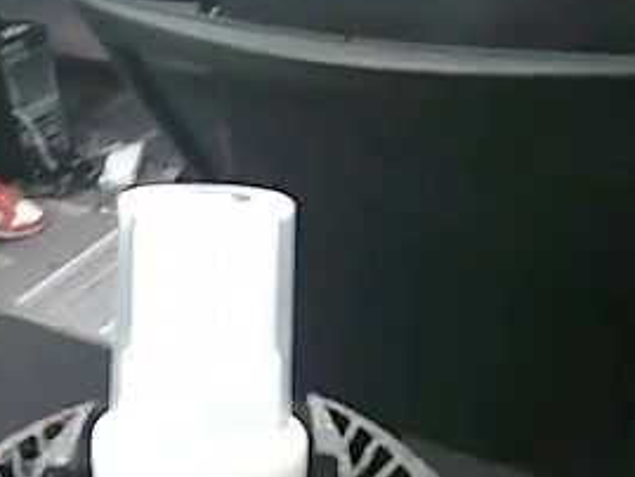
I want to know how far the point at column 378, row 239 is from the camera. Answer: 69.0 centimetres from the camera.
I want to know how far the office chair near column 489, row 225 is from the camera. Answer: 64.6 centimetres from the camera.
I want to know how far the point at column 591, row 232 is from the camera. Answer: 62.4 centimetres from the camera.
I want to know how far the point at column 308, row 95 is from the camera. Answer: 63.2 centimetres from the camera.
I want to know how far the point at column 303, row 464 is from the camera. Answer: 12.7 centimetres from the camera.
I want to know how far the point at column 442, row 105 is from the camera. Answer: 59.4 centimetres from the camera.
